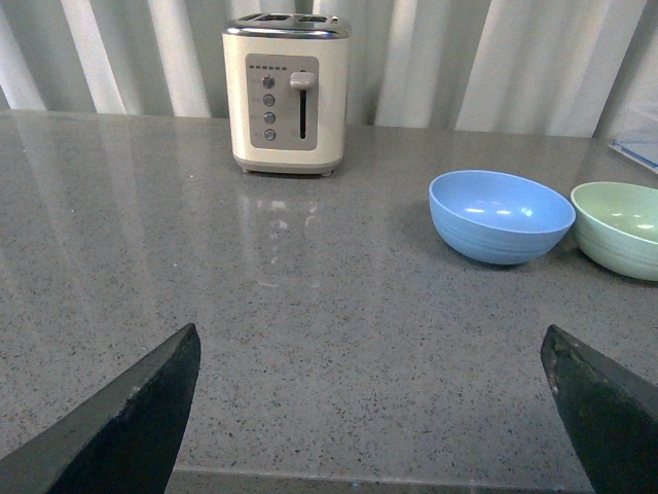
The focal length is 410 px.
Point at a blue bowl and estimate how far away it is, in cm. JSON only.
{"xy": [499, 218], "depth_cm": 44.3}
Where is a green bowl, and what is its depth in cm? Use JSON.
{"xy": [624, 251], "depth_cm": 35.3}
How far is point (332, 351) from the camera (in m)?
0.30
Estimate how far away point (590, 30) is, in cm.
68.6
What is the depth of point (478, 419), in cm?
25.3
